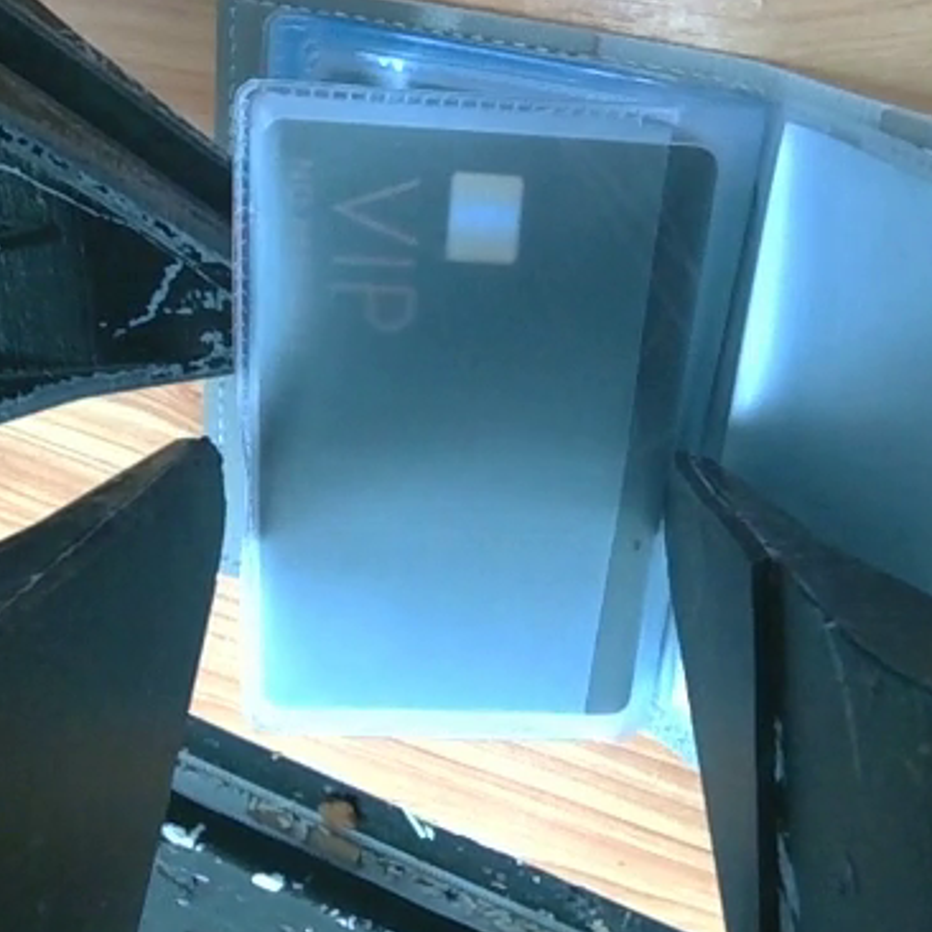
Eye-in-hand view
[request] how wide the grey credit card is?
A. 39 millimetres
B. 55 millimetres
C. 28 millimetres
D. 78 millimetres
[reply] B. 55 millimetres
